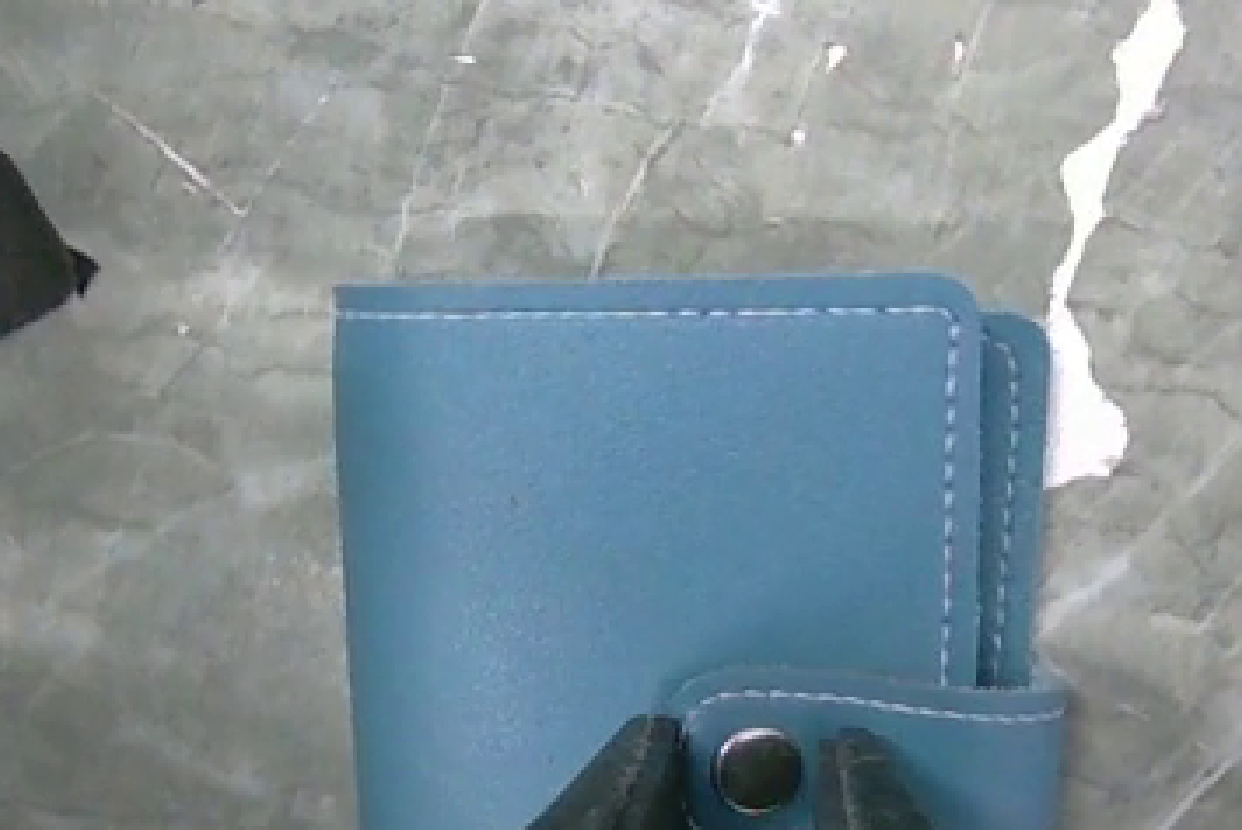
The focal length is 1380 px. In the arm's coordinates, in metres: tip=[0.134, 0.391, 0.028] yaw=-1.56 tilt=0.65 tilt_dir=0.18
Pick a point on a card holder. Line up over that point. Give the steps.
Card holder: at (736, 506)
Going straight down, the gripper lands at: (778, 748)
Gap right in the picture ~ -0.005 m
Gap up in the picture ~ 0.025 m
Picture right, in the arm's axes = (cos(yaw), sin(yaw)) = (cos(-1.56), sin(-1.56)) = (0.011, -1.000)
Picture up, in the arm's axes = (-sin(yaw), cos(yaw)) = (1.000, 0.011)
Move = gap right * picture right + gap up * picture up = -0.005 * (0.011, -1.000) + 0.025 * (1.000, 0.011) = (0.025, 0.005) m
Goal = tip + move = (0.134, 0.391) + (0.025, 0.005) = (0.159, 0.396) m
Distance to move = sqrt(0.025**2 + 0.005**2) = 0.025 m
Lined up before the move (within 0.02 m)? 0.025 >= 0.02, so no
